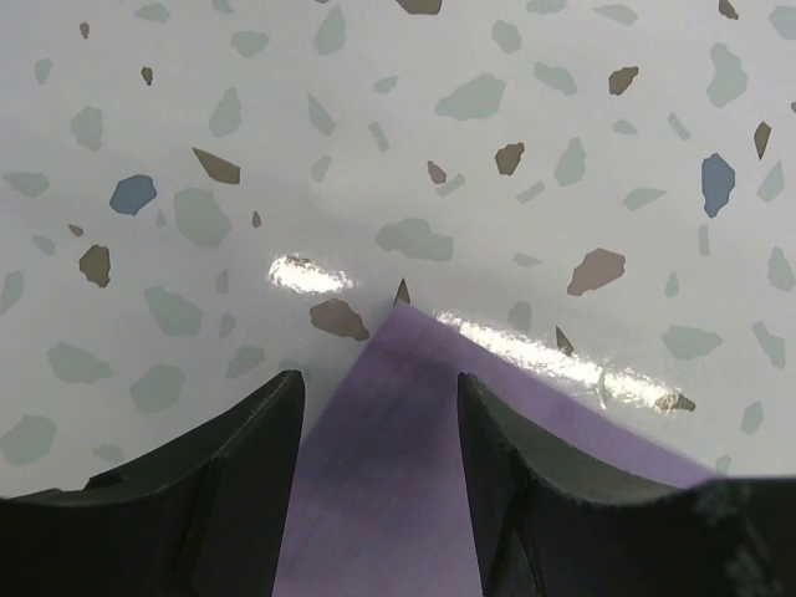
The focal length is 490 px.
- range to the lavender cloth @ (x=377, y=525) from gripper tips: 53 millimeters
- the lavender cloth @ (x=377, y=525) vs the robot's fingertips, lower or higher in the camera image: lower
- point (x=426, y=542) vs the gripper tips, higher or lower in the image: lower
